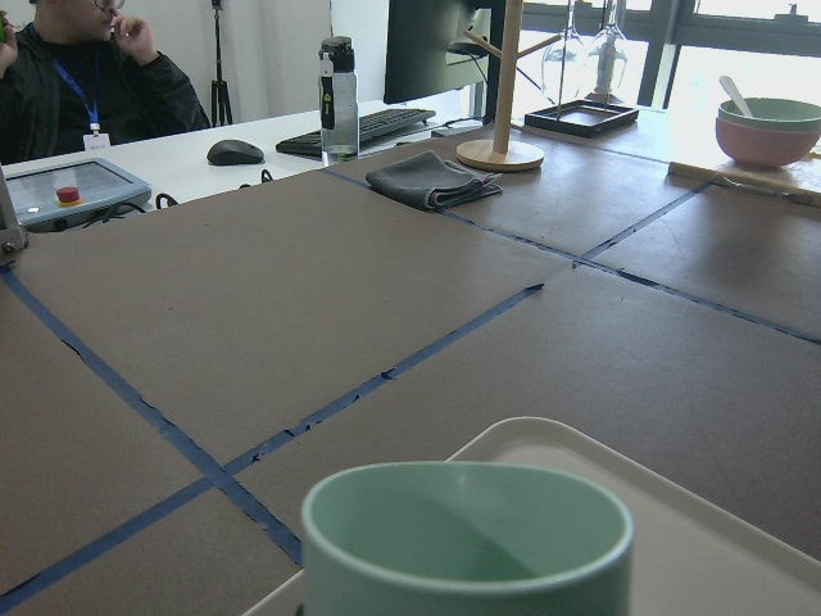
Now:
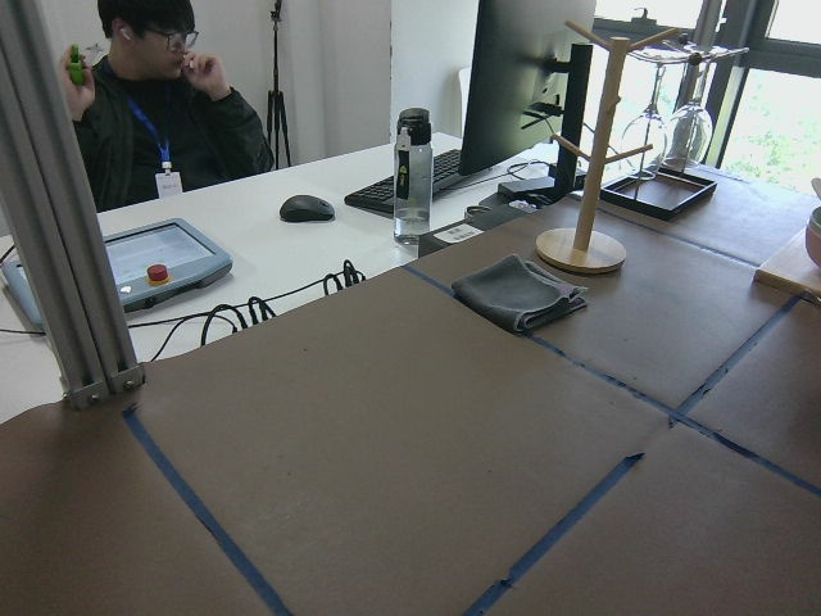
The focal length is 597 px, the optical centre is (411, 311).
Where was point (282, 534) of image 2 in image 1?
[154, 350]
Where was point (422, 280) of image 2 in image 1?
[337, 178]
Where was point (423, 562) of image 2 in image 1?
[302, 365]
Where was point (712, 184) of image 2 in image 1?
[634, 110]
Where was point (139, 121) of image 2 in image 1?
[65, 84]
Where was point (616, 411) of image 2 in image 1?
[520, 259]
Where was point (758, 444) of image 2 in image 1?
[660, 277]
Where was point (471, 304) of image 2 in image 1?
[384, 190]
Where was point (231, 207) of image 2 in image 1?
[158, 155]
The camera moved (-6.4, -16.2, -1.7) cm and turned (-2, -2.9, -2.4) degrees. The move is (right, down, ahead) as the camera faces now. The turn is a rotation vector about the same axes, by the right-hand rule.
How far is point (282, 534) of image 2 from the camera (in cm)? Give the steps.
In image 1: (154, 350)
Lens distortion: small
With the camera's turn undone = (154, 350) rotated by (2, 2.9, 2.4) degrees = (188, 319)
Shift in y = 319 - 534 = -215 px
Pixels from centre = 319 - 311 = 8 px
Depth = (focal length · move down - pixels from centre · move ahead) / shift = (597 · (-16.2) - 8 · (-1.7)) / (-215) = (-9671.4 - (-13.6)) / (-215) = -9657.8 / (-215) = 44.9 cm
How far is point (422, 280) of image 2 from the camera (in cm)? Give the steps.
In image 1: (337, 178)
Lens distortion: small
With the camera's turn undone = (337, 178) rotated by (2, 2.9, 2.4) degrees = (373, 154)
Shift in y = 154 - 280 = -126 px
Pixels from centre = 154 - 311 = -157 px
Depth = (focal length · move down - pixels from centre · move ahead) / shift = (597 · (-16.2) - (-157) · (-1.7)) / (-126) = (-9671.4 - 266.9) / (-126) = -9938.3 / (-126) = 78.9 cm
